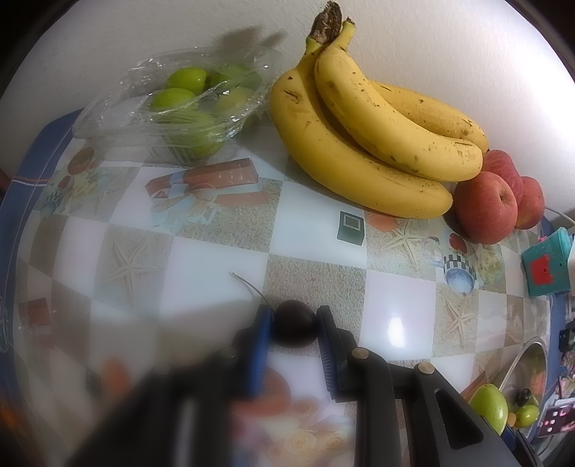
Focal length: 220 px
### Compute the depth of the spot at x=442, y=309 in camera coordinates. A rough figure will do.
about 14 cm

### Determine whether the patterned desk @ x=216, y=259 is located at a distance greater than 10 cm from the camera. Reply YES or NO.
YES

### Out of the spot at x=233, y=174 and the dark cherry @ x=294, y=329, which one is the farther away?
the spot at x=233, y=174

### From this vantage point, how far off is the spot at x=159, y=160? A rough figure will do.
about 16 cm

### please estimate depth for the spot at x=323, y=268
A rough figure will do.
about 14 cm

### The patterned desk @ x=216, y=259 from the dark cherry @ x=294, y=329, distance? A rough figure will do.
about 7 cm

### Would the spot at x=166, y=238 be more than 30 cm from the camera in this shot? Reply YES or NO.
NO

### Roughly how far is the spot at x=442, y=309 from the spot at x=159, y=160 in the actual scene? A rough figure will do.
about 27 cm

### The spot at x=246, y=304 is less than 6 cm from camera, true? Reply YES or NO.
NO

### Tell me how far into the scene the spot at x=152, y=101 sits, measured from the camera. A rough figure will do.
about 14 cm

